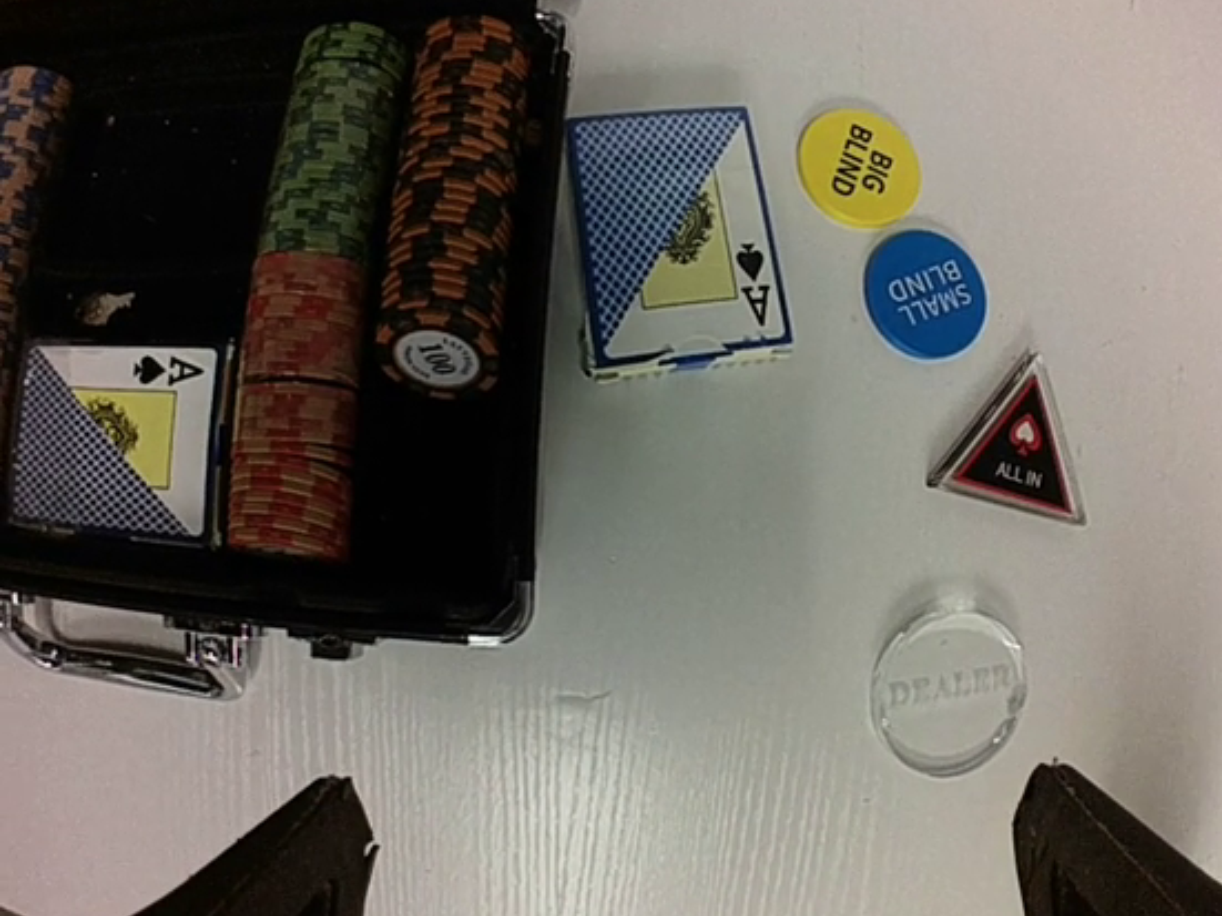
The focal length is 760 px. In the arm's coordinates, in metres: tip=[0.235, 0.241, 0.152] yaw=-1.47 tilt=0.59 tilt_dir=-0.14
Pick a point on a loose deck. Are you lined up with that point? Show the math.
Loose deck: at (673, 242)
Spot straight below the gripper: (616, 651)
Gap right in the picture ≈ 0.017 m
Gap up in the picture ≈ 0.133 m
Picture right, in the arm's axes = (cos(yaw), sin(yaw)) = (cos(-1.47), sin(-1.47)) = (0.101, -0.995)
Picture up, in the arm's axes = (-sin(yaw), cos(yaw)) = (0.995, 0.101)
Move = gap right × picture right + gap up × picture up = 0.017 × (0.101, -0.995) + 0.133 × (0.995, 0.101) = (0.134, -0.003) m
Target = tip + move = (0.235, 0.241) + (0.134, -0.003) = (0.369, 0.238) m
Distance to move = √(0.134² + (-0.003)²) = 0.134 m
Lined up (within 0.02 m)? 0.134 ≥ 0.02, so no
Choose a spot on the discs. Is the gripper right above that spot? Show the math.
Discs: at (859, 167)
Spot straight below the gripper: (616, 651)
Gap right in the picture ≈ 0.092 m
Gap up in the picture ≈ 0.176 m
Picture right, in the arm's axes = (cos(yaw), sin(yaw)) = (cos(-1.47), sin(-1.47)) = (0.101, -0.995)
Picture up, in the arm's axes = (-sin(yaw), cos(yaw)) = (0.995, 0.101)
Move = gap right × picture right + gap up × picture up = 0.092 × (0.101, -0.995) + 0.176 × (0.995, 0.101) = (0.184, -0.074) m
Target = tip + move = (0.235, 0.241) + (0.184, -0.074) = (0.419, 0.167) m
Distance to move = √(0.184² + (-0.074)²) = 0.198 m
Lined up (within 0.02 m)? 0.198 ≥ 0.02, so no
